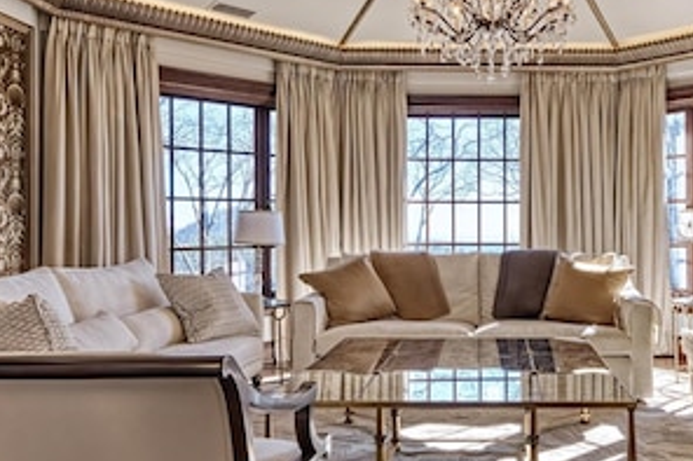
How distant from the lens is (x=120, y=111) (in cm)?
543

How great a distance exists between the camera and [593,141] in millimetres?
6164

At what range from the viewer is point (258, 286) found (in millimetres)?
6381

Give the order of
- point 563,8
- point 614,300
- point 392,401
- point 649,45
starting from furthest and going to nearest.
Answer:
1. point 649,45
2. point 614,300
3. point 563,8
4. point 392,401

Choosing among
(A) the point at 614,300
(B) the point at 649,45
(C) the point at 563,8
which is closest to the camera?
(C) the point at 563,8

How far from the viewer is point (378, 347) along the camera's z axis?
392 cm

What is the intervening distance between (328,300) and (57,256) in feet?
5.31

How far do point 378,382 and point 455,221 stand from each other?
376 cm

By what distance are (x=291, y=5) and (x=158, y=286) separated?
2.09 meters

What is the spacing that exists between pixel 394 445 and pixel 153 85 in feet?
10.4

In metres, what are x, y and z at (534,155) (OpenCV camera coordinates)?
(1.57, -0.63, 6.27)

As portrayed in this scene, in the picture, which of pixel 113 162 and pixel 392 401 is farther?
pixel 113 162

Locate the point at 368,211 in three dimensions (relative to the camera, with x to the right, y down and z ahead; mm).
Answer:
(206, -153, 6424)

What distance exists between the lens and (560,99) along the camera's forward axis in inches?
245

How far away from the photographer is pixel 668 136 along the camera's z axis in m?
6.08

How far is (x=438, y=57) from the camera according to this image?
6191 millimetres

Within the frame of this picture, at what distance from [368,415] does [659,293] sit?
2741 millimetres

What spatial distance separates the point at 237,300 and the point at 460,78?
2838mm

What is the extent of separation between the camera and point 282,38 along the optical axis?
611 centimetres

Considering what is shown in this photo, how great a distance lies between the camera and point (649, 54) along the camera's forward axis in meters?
5.89

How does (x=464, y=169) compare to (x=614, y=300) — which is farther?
(x=464, y=169)

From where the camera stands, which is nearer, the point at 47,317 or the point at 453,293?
the point at 47,317

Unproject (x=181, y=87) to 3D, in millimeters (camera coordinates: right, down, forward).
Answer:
(-1149, -1034, 5966)
